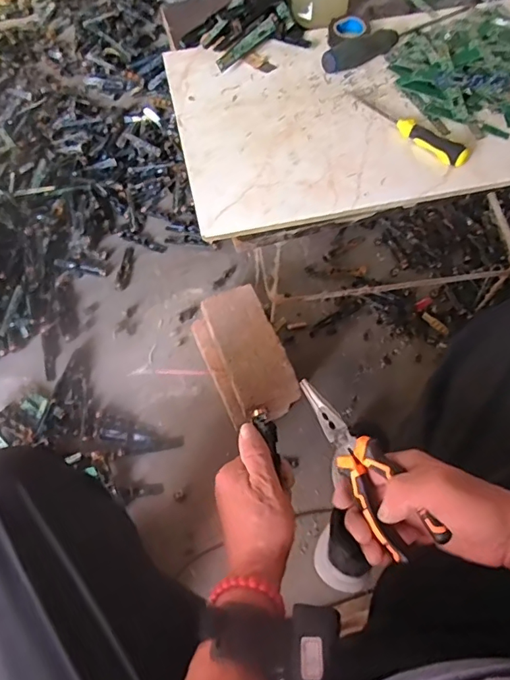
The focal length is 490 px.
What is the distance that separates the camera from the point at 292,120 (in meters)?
0.557

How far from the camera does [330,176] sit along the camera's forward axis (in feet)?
1.712

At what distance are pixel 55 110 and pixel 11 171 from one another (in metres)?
0.221

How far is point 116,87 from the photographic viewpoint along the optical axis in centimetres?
116.4

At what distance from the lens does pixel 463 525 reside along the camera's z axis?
1.134 ft

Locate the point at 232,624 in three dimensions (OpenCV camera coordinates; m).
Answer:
(-0.015, 0.192, 0.333)

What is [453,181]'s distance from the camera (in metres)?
0.519

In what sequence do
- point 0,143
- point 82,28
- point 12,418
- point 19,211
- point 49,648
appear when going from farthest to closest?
point 82,28, point 0,143, point 19,211, point 12,418, point 49,648

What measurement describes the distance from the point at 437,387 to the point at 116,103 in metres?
1.018

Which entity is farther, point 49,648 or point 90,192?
point 90,192

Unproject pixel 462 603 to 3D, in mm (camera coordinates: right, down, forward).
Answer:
(154, 196, 368)

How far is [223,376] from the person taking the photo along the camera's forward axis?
851 mm

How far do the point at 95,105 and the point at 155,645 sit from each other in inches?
44.33

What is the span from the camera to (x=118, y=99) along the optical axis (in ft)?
3.767

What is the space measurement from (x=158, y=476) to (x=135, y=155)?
2.243 feet

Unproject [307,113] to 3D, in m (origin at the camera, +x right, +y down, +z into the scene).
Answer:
(0.060, -0.258, 0.562)

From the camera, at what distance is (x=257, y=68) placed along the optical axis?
59.6 centimetres

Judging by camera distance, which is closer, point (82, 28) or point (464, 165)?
point (464, 165)

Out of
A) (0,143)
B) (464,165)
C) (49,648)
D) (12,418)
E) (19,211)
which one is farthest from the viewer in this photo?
(0,143)

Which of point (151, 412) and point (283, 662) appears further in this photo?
point (151, 412)

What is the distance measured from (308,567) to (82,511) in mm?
473

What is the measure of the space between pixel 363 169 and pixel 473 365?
0.768 feet

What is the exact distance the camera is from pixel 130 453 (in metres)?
0.825
